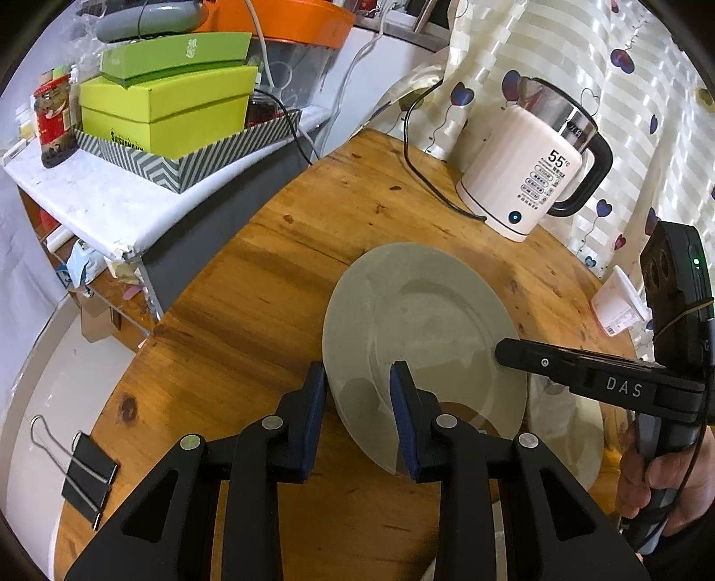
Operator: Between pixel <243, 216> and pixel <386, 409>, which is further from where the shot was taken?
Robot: pixel <243, 216>
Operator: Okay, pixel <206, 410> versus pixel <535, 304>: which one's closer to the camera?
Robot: pixel <206, 410>
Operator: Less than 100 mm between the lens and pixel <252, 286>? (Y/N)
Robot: N
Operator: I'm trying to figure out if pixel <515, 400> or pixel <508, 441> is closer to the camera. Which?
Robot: pixel <508, 441>
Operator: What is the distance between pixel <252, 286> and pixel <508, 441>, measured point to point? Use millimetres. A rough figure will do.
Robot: 169 mm
